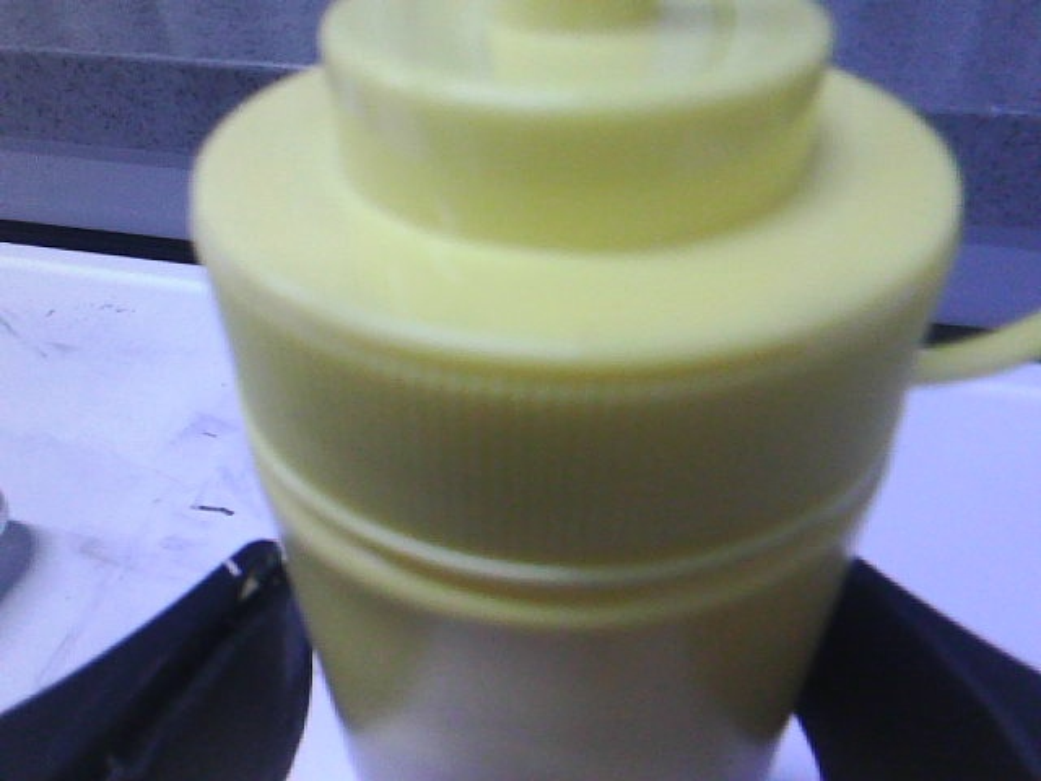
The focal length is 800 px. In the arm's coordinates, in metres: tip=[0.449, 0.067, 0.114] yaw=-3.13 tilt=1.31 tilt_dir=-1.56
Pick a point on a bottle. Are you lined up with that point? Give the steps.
Bottle: at (571, 326)
Where the gripper would land if lowered vertically: (536, 591)
Gap right in the image ~ 0.003 m
Gap up in the image ~ -0.024 m (measured in the arm's xy plane; from this camera angle, the point appears above the landing spot)
Image right, in the arm's axes = (cos(yaw), sin(yaw)) = (cos(-3.13), sin(-3.13)) = (-1.000, -0.012)
Image up, in the arm's axes = (-sin(yaw), cos(yaw)) = (0.012, -1.000)
Move = gap right * image right + gap up * image up = 0.003 * (-1.000, -0.012) + (-0.024) * (0.012, -1.000) = (-0.003, 0.024) m
New position = tip + move = (0.449, 0.067) + (-0.003, 0.024) = (0.446, 0.091) m
Distance to move = sqrt((-0.003)**2 + 0.024**2) = 0.024 m
Lined up (within 0.02 m)? 0.024 >= 0.02, so no
